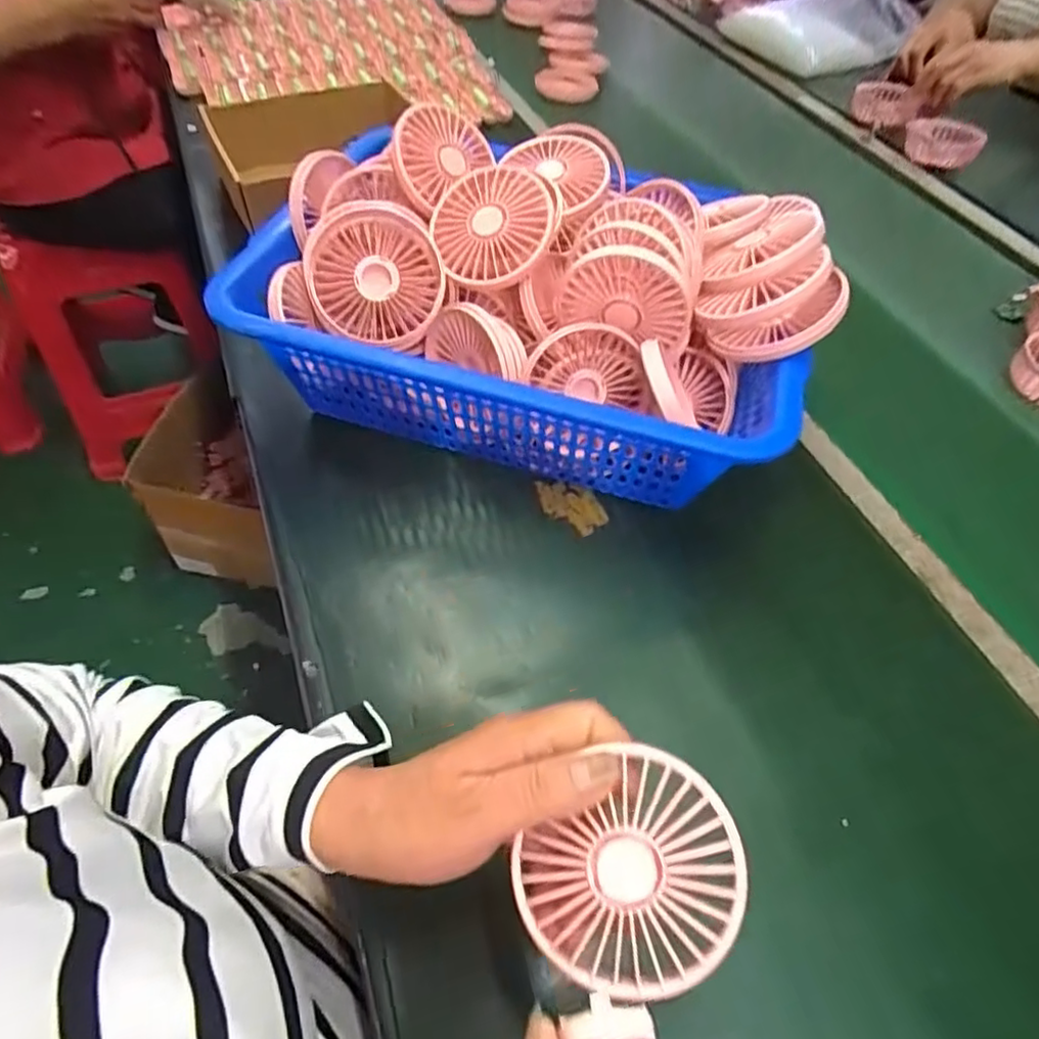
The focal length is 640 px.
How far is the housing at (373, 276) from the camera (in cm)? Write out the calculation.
Endpoints: (375, 200), (375, 346)
Real size ≈ 10.0 cm
Size in the image = 346 - 200 = 146 px
Distance from the camera = focal length · real size / size in the image = 640 · 10.0 / 146 = 43.8 cm
